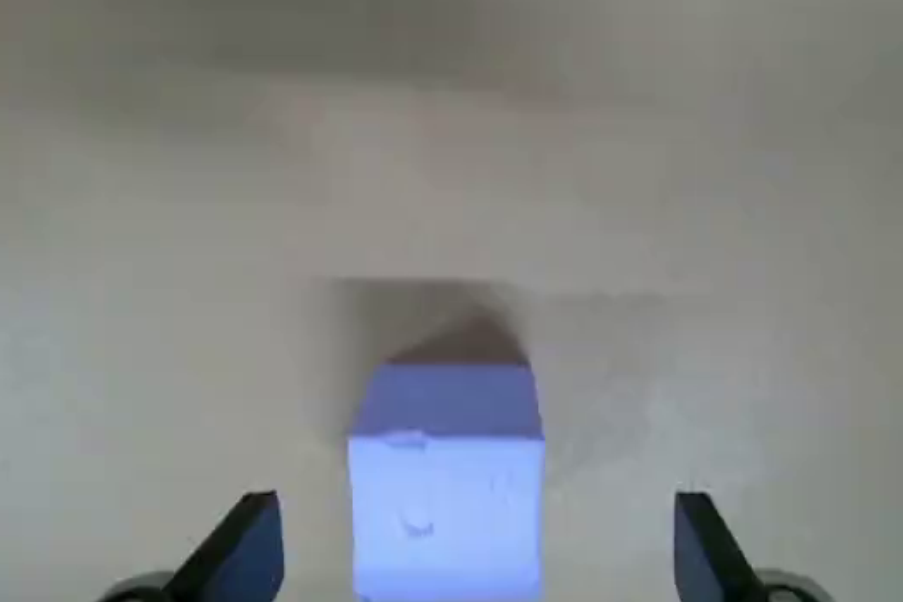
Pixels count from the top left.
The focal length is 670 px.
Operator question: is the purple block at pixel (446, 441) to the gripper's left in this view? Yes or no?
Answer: Yes
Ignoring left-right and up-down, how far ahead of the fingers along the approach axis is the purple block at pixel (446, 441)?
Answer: 4.1 cm
